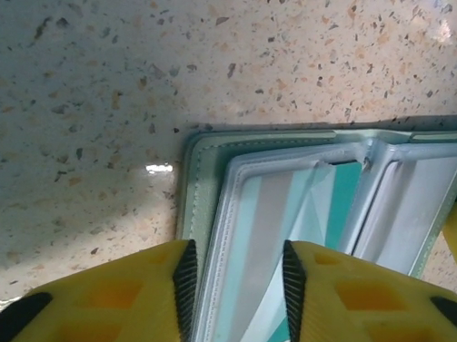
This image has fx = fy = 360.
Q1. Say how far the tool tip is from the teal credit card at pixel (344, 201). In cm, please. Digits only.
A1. 6.3

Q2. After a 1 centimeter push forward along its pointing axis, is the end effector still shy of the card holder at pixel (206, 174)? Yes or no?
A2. Yes.

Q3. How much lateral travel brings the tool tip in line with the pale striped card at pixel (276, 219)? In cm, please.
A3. right: 1.3

